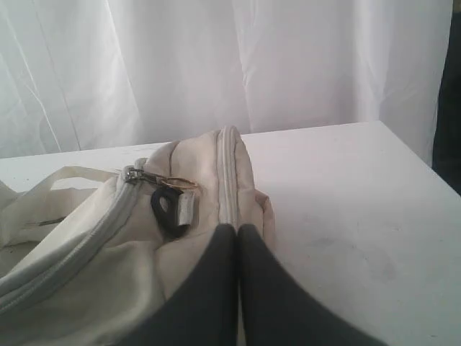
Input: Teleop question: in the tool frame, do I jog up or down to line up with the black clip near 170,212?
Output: down
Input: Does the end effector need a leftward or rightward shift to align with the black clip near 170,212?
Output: left
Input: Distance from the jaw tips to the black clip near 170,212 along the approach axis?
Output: 138 mm
